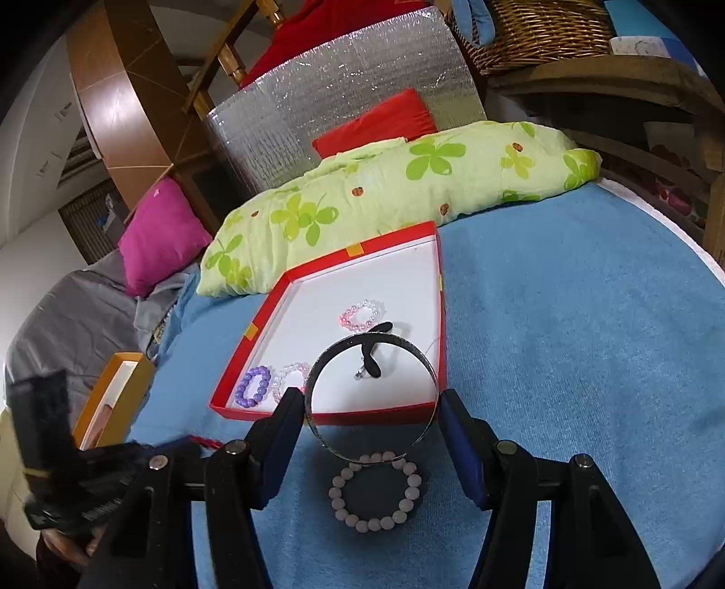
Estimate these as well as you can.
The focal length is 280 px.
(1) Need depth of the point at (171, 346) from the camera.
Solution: Somewhere near 576 mm.
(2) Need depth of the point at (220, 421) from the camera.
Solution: Somewhere near 296 mm.
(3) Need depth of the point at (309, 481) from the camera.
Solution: Somewhere near 197 mm.
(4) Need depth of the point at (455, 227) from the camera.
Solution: Somewhere near 388 mm.
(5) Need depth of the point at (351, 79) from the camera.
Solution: Somewhere near 692 mm.
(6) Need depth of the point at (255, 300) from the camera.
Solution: Somewhere near 514 mm.
